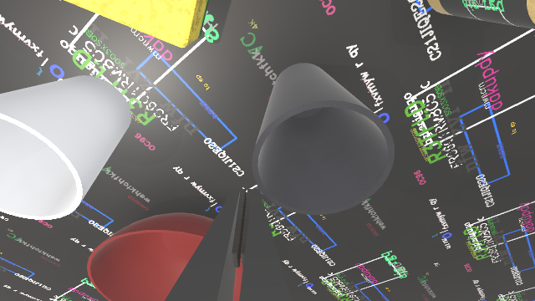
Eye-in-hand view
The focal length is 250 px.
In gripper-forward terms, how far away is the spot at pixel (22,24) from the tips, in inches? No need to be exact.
4
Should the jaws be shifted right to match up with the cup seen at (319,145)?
yes
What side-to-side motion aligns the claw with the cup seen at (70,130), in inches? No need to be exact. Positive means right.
-4
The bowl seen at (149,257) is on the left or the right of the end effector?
left
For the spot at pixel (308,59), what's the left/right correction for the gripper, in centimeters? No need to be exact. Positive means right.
4
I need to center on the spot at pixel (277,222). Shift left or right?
right
